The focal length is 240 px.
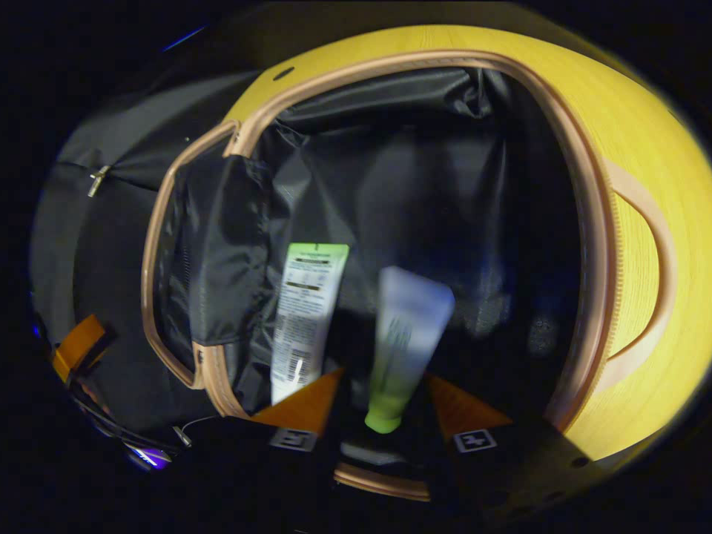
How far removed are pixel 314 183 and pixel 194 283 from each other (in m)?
0.164

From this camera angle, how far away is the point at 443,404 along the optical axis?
3.69 inches

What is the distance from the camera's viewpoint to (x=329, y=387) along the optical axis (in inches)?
4.81

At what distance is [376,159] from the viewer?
0.212 metres

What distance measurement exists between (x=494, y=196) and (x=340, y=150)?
16.6cm

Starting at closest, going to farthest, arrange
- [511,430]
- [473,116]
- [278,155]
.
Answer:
1. [511,430]
2. [473,116]
3. [278,155]

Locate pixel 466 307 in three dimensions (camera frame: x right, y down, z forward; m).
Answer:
(0.087, 0.036, 0.171)

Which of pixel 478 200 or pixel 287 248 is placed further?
pixel 287 248

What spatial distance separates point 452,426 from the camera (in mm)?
72

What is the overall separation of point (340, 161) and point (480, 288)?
7.76 inches

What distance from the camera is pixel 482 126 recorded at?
6.33 inches

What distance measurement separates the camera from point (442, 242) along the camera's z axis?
0.599ft

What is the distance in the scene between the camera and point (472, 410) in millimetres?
83

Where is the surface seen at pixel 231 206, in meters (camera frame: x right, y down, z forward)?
(-0.112, -0.061, 0.186)

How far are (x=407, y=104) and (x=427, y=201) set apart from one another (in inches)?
4.06

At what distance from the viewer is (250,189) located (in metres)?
0.201

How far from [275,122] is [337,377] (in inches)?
10.72

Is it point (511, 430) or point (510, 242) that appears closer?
point (511, 430)

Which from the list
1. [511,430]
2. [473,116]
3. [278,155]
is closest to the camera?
[511,430]

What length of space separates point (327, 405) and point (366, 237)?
0.157 metres

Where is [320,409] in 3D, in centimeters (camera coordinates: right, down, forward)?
(-1.9, 7.8, 9.5)

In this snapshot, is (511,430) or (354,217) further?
(354,217)

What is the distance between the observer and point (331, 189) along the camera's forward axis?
9.11 inches
